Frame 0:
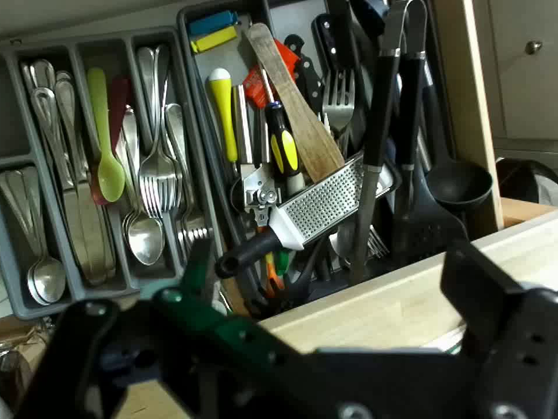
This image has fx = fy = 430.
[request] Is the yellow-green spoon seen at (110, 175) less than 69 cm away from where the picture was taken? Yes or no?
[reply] yes
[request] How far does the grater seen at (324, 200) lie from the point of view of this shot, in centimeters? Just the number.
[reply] 56.5
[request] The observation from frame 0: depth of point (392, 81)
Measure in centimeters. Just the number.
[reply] 52.6
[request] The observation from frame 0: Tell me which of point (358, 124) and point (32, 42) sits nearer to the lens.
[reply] point (32, 42)
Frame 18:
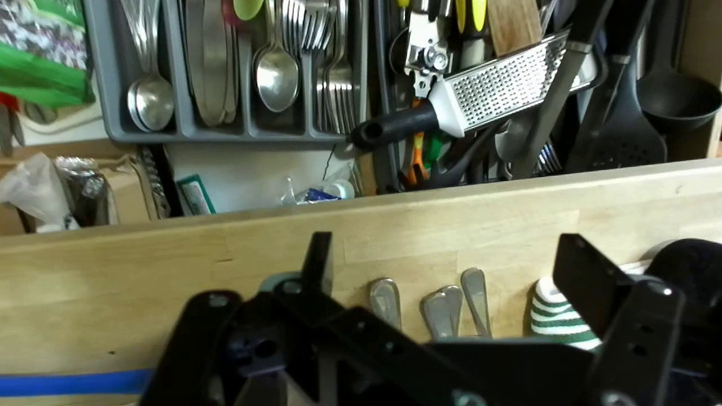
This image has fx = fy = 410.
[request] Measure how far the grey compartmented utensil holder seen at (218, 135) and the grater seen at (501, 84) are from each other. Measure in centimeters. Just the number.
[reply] 30.1
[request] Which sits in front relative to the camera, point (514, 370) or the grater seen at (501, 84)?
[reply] point (514, 370)
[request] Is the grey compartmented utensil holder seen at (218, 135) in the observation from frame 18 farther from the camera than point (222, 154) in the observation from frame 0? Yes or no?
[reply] no
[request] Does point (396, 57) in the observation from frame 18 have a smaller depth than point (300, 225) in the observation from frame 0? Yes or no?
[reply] yes
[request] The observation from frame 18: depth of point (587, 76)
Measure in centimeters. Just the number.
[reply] 42.7
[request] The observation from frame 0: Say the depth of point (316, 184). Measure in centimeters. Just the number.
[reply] 56.5
